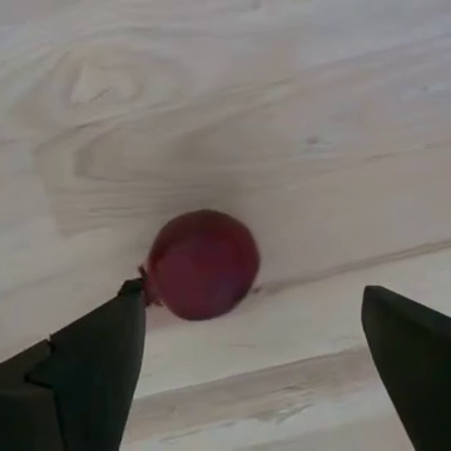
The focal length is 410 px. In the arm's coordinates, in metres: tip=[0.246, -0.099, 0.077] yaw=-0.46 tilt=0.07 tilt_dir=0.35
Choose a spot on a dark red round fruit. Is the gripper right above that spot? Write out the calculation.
Dark red round fruit: pixel (201, 262)
Spot straight below the gripper: (234, 236)
Gap right in the picture ~ -0.013 m
Gap up in the picture ~ -0.007 m
Picture right, in the arm's axes = (cos(yaw), sin(yaw)) = (cos(-0.46), sin(-0.46)) = (0.896, -0.444)
Picture up, in the arm's axes = (-sin(yaw), cos(yaw)) = (0.444, 0.896)
Move = gap right * picture right + gap up * picture up = -0.013 * (0.896, -0.444) + (-0.007) * (0.444, 0.896) = (-0.015, -0.001) m
New position = tip + move = (0.246, -0.099) + (-0.015, -0.001) = (0.231, -0.100) m
Distance to move = sqrt((-0.015)**2 + (-0.001)**2) = 0.015 m
Lined up (within 0.02 m)? 0.015 < 0.02, so yes
